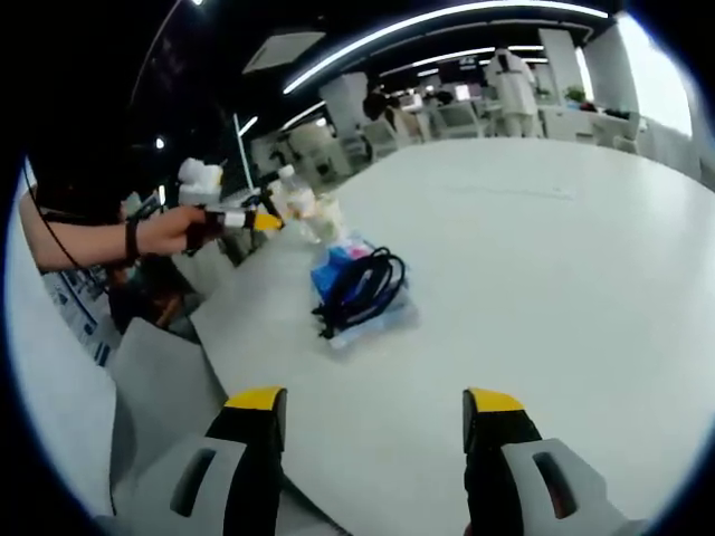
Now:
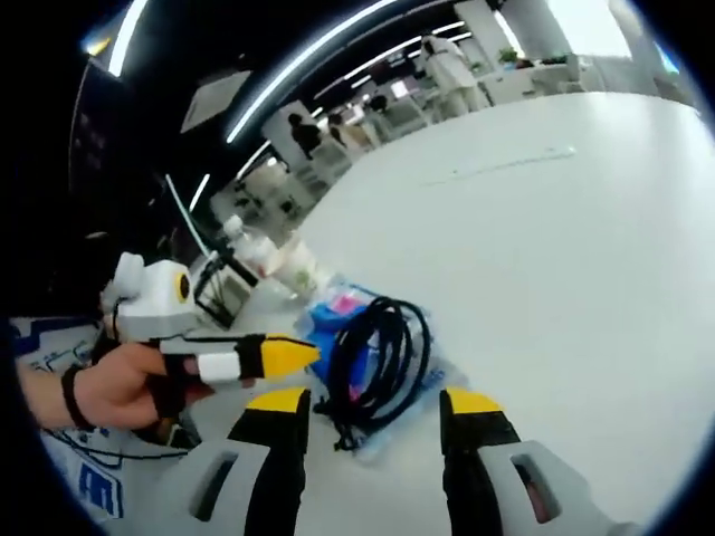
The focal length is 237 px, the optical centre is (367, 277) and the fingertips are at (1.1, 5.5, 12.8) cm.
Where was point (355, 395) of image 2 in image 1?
[343, 307]
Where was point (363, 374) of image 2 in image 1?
[351, 294]
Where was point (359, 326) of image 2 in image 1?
[360, 264]
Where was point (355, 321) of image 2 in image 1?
[358, 261]
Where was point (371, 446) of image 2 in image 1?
[342, 337]
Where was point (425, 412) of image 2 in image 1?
[386, 329]
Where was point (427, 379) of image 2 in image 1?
[391, 306]
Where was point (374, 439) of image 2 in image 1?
[345, 333]
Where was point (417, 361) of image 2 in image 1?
[390, 296]
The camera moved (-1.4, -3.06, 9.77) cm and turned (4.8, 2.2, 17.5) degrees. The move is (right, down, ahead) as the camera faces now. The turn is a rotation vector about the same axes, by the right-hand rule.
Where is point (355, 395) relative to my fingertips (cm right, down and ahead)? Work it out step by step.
Same point in image 1: (343, 307)
Lens distortion: too large to triangulate
Depth by eye ≈ 17.6 cm
Right of the camera ≈ -1.0 cm
Down from the camera ≈ 9.7 cm
Offset = (right, down, depth) − fingertips = (-1.0, 9.7, 17.6) − (1.1, 5.5, 12.8) = (-2.1, 4.2, 4.8) cm
Between the fingers? no
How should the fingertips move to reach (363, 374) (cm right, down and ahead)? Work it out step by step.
Same point in image 1: (351, 294)
Lens distortion: too large to triangulate
Depth by eye ≈ 18.8 cm
Right of the camera ≈ -0.3 cm
Down from the camera ≈ 8.2 cm
Offset = (right, down, depth) − fingertips = (-0.3, 8.2, 18.8) − (1.1, 5.5, 12.8) = (-1.4, 2.7, 6.0) cm
Between the fingers? no
